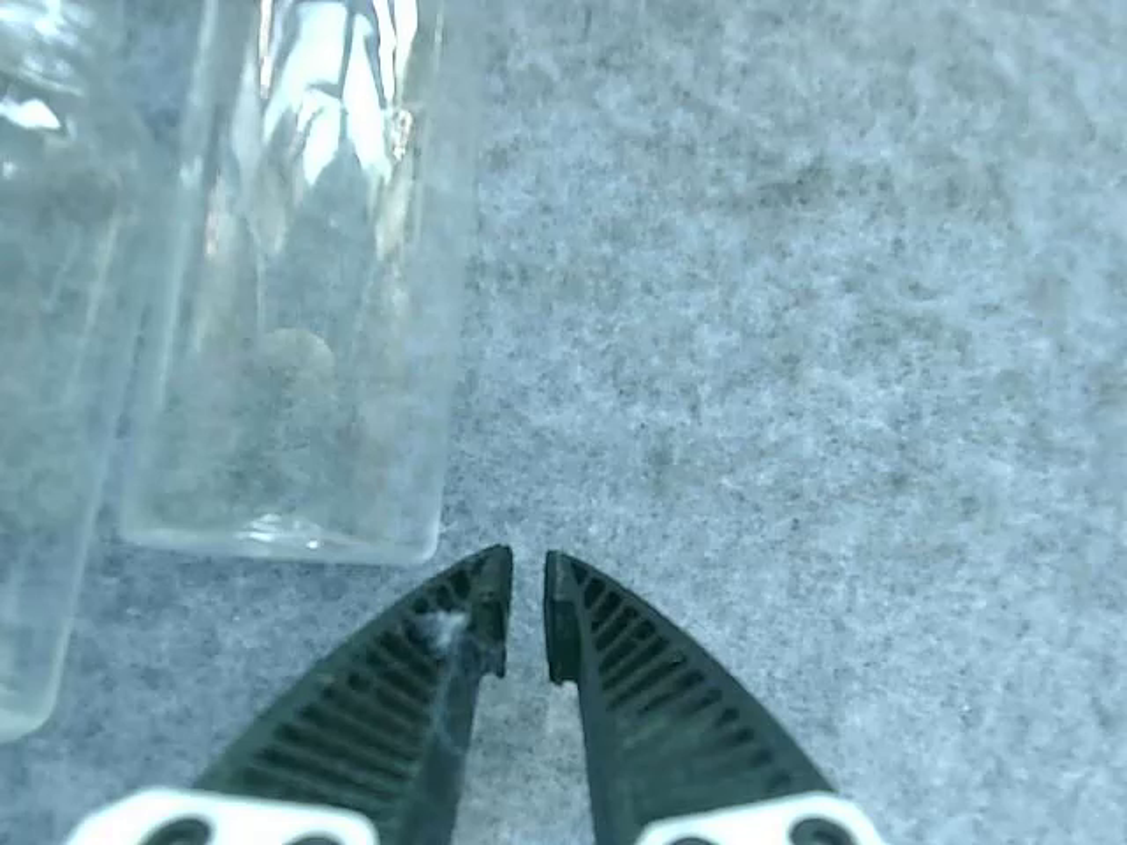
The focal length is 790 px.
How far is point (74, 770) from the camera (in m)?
0.123
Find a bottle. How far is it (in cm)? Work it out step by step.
Pixel: (291, 426)
Endpoints: (173, 258), (460, 290)
Apparent span = √((460 - 173)² + (290 - 258)²) = 289 px
Actual span ≈ 4.8 cm
Distance = focal length · actual span / apparent span = 790 · 4.8 / 289 = 13.1 cm
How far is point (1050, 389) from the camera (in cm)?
14.5
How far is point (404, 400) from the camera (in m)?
0.135
